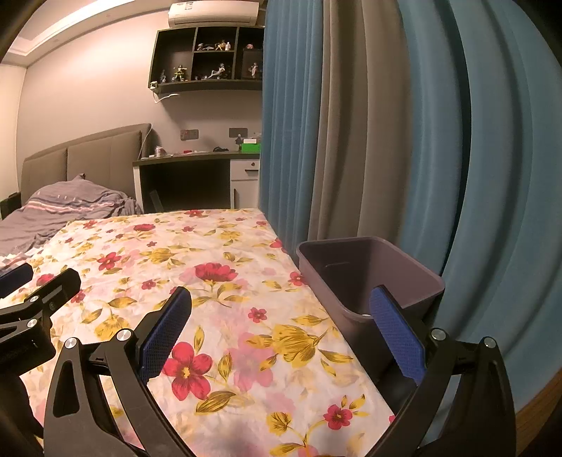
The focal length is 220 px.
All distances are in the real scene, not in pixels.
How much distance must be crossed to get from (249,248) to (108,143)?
1832mm

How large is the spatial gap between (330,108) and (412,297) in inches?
19.48

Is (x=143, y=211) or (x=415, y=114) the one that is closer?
(x=415, y=114)

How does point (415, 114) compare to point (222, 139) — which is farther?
point (222, 139)

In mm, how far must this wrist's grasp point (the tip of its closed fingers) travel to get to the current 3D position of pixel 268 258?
331

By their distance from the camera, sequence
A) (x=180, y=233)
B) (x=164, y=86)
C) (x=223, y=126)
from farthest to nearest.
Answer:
(x=223, y=126)
(x=164, y=86)
(x=180, y=233)

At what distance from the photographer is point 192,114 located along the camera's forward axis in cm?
168.0

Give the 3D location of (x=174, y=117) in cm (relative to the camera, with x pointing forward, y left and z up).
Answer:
(163.6, 96.4, 104.2)

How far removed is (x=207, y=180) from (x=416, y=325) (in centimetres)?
167.5

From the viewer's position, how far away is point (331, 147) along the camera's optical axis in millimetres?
532

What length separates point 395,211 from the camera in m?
0.462

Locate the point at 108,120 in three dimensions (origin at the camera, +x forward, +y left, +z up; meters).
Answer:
(1.400, 1.644, 1.056)

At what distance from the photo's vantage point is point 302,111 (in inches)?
26.44

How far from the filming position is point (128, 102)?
141.2 cm

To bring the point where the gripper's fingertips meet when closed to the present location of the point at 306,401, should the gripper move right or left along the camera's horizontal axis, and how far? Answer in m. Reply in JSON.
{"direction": "right", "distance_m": 0.028}

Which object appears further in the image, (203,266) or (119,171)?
(119,171)

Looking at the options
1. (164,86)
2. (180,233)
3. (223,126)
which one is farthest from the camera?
(223,126)

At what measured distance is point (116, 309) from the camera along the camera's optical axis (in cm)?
26.1

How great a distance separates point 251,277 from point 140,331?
32.8 centimetres

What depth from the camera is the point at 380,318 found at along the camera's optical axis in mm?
94

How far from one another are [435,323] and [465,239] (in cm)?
16.0

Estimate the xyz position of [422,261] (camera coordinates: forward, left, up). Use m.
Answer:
(0.374, -0.295, -0.064)

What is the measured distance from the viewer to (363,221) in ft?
1.719

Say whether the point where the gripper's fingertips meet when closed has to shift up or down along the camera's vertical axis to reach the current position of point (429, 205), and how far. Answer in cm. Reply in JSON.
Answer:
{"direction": "up", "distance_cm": 8.5}

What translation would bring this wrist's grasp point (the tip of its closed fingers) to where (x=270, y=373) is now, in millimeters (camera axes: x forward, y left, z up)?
(82, 11, -128)

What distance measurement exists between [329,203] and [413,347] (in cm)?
55.3

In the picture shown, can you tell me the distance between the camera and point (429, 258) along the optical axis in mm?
355
